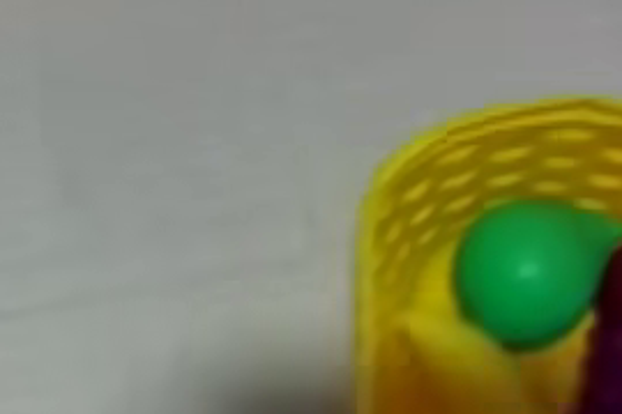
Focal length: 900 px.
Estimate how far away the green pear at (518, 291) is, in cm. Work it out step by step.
True size ≈ 6.8 cm
Opposite edges: (495, 341), (560, 201)
Apparent size = √((560 − 495)² + (341 − 201)²) = 154 px
Depth = focal length × true size ÷ apparent size = 900 × 6.8 ÷ 154 = 39.7 cm
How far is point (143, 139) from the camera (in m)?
0.467
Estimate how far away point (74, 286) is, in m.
0.448
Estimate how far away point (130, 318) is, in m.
0.439
